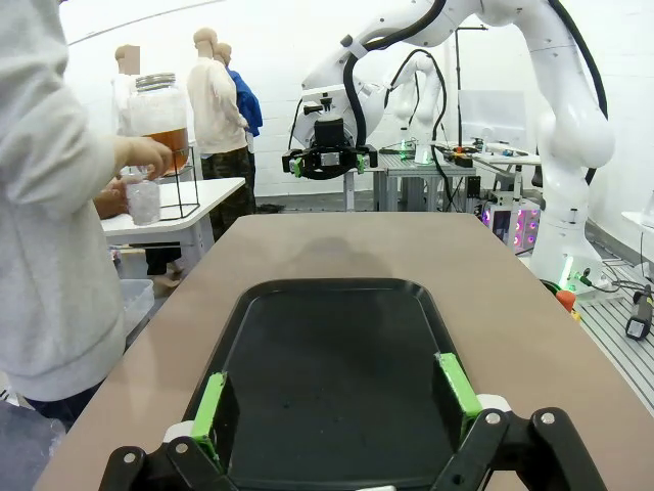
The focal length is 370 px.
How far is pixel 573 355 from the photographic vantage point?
380 millimetres

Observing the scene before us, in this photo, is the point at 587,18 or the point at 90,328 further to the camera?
the point at 587,18

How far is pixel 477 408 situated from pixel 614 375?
0.359 metres

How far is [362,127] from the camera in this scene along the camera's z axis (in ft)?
2.263

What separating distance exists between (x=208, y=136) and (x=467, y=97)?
1816 mm

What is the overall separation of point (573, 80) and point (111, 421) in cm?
89.0

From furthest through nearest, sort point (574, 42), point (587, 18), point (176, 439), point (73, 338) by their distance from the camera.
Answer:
point (587, 18) > point (574, 42) > point (73, 338) > point (176, 439)

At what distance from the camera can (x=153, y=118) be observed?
781 mm

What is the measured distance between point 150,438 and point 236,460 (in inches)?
3.56

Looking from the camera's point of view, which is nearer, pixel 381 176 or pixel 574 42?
pixel 574 42

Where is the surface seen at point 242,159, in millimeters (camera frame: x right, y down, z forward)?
(-592, -681, 2262)

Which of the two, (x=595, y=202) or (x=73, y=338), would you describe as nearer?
(x=73, y=338)

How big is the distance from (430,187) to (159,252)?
1969 millimetres

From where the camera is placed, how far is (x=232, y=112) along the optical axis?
80.38 inches

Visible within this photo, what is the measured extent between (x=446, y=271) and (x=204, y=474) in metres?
0.557

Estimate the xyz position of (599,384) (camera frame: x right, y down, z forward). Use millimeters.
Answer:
(301, 135, 329)

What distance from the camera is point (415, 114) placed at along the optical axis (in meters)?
2.328

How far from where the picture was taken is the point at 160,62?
11.181ft

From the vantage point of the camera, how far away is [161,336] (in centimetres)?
44.1

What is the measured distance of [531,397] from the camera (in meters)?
0.327

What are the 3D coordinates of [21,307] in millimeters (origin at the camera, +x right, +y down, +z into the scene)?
(-418, 57, 363)

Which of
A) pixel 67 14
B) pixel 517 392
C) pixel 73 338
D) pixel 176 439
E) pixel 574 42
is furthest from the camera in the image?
pixel 67 14

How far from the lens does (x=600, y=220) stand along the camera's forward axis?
2.824 metres
